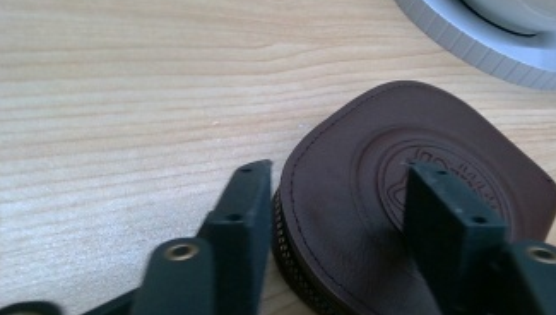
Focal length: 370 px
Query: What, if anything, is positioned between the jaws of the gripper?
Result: A dark brown leather item with stitched edges is positioned between the jaws.
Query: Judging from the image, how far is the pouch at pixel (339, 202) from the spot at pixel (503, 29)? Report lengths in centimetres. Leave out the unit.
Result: 22.4
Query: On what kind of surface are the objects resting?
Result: The objects are resting on a light-coloured surface with a wood grain.
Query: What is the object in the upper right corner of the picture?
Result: It is a partly visible round, light grey object with a ridged rim.
